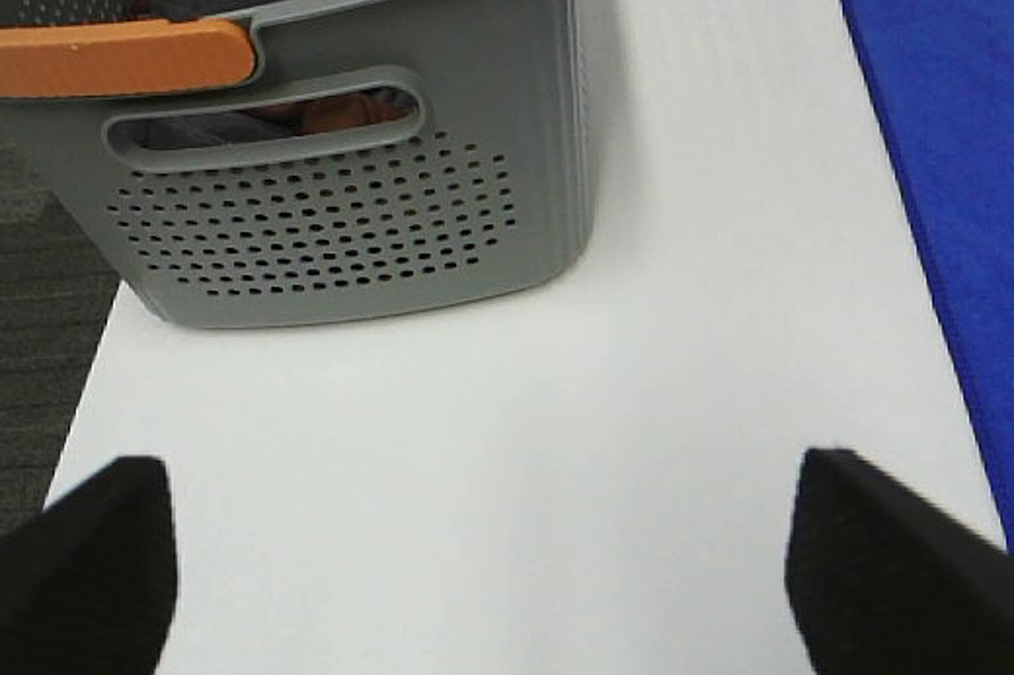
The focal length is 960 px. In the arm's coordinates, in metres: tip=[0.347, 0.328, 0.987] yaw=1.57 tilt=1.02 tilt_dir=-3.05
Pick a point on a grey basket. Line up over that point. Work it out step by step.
Grey basket: at (346, 213)
Going straight down, the gripper lands: below the picture
Offset right in the picture ≈ -0.080 m
Offset up in the picture ≈ 0.214 m
Picture right, in the arm's axes = (cos(yaw), sin(yaw)) = (cos(1.57), sin(1.57)) = (0.001, 1.000)
Picture up, in the arm's axes = (-sin(yaw), cos(yaw)) = (-1.000, 0.001)
Move = offset right × picture right + offset up × picture up = -0.080 × (0.001, 1.000) + 0.214 × (-1.000, 0.001) = (-0.214, -0.080) m
Goal = tip + move = (0.347, 0.328) + (-0.214, -0.080) = (0.133, 0.248) m
Distance to move = √((-0.214)² + (-0.080)²) = 0.228 m
Lined up to begin with (within 0.02 m)? 0.228 ≥ 0.02, so no
